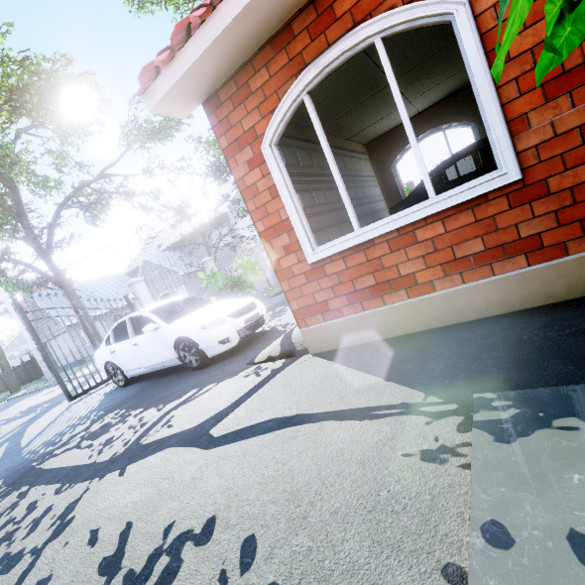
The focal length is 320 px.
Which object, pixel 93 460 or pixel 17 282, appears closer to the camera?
pixel 93 460

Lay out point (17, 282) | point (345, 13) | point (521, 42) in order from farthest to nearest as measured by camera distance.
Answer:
point (17, 282)
point (345, 13)
point (521, 42)

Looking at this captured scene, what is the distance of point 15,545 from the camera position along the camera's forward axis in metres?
2.42

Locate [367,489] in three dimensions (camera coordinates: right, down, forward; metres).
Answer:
(0.37, 0.97, 1.51)

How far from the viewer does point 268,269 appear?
16.0 meters

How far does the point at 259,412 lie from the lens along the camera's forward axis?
9.48 feet

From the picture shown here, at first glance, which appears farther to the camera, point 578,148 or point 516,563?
point 578,148

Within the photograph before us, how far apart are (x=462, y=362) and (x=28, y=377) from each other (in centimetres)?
4144

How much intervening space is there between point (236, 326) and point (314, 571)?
4512 millimetres

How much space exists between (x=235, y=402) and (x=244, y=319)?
239cm

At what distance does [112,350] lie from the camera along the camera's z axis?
7031mm

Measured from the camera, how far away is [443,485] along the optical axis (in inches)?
53.1

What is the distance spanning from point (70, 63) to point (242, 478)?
55.0 ft

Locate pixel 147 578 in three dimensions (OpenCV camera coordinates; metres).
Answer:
(-0.72, 1.43, 1.56)

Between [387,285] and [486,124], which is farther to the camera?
[387,285]

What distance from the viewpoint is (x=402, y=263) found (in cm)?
305

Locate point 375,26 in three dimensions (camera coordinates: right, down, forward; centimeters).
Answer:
(67, -213, 260)

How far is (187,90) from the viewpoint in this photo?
3.31m

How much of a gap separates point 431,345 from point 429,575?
6.31 ft

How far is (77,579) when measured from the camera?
176 cm

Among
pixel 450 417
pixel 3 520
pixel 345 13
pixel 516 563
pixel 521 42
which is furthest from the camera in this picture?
pixel 3 520

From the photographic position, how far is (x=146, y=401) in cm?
515

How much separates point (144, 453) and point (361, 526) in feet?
8.37
